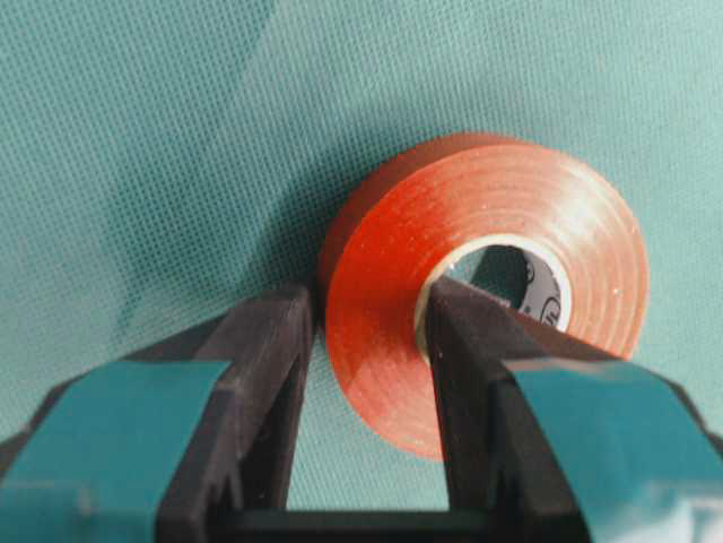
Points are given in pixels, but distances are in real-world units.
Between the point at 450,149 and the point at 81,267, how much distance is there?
81 mm

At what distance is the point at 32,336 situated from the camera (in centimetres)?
15.4

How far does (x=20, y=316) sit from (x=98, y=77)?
5.3 centimetres

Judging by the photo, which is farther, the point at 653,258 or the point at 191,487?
the point at 653,258

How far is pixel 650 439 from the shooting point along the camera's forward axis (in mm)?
75

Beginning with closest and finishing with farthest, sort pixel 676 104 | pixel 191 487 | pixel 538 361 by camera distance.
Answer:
pixel 191 487
pixel 538 361
pixel 676 104

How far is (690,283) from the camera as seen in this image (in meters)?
0.19

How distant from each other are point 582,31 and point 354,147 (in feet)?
0.19

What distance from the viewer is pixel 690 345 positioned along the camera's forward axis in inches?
7.78

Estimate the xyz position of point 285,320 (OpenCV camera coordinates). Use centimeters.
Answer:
(-1.1, 1.0, 12.7)

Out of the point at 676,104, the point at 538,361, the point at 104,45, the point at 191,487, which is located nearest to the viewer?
the point at 191,487

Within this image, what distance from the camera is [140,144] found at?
14.7cm

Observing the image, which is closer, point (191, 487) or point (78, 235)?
point (191, 487)

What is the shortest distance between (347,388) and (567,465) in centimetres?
8.3

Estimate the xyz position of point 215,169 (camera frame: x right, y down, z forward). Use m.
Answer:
(-0.028, -0.021, 0.152)

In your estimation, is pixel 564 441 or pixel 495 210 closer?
pixel 564 441

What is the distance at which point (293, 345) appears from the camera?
132 millimetres

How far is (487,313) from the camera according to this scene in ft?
0.42

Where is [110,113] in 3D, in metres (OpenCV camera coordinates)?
(-0.048, -0.031, 0.144)

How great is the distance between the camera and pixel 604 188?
15.1cm

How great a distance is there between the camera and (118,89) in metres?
0.14

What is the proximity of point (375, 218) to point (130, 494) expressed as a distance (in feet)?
0.28

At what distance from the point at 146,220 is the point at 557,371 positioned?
9.6 cm
